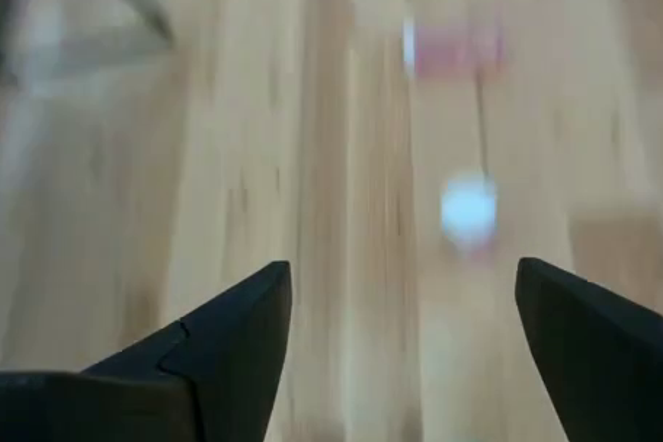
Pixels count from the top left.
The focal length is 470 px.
Measured across, the white cap seen at x=468, y=195 comes to 0.026m.
The range from the camera to the white cap seen at x=468, y=195 is 0.228m.
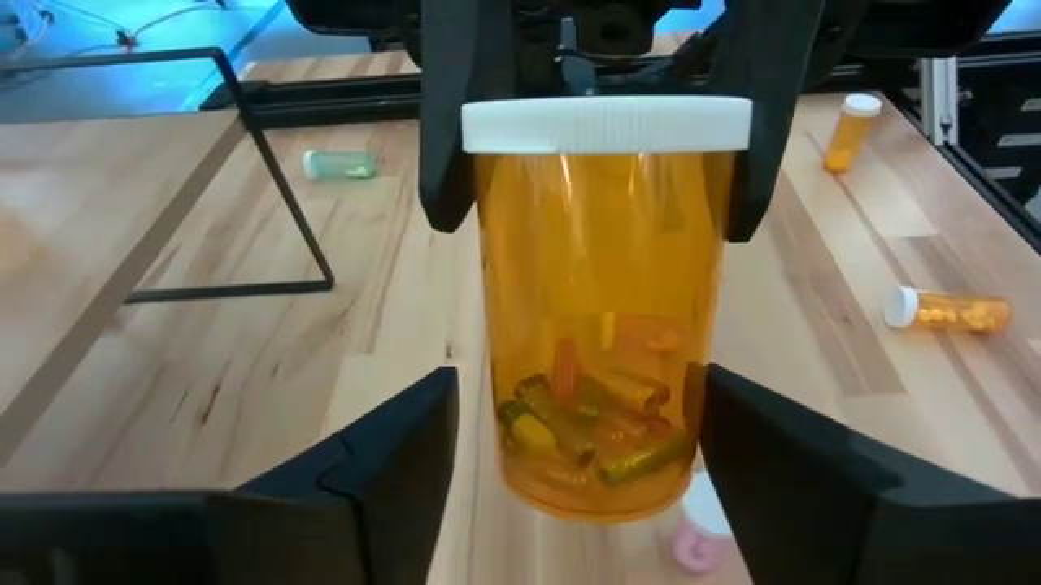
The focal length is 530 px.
The range from the camera to the white cap seen at x=591, y=124 is 0.073m.
